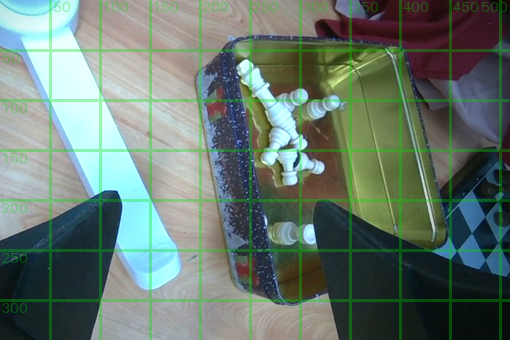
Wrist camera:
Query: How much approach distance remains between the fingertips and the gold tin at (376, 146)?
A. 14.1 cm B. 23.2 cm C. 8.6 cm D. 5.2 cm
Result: A
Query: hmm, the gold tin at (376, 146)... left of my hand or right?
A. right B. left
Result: A
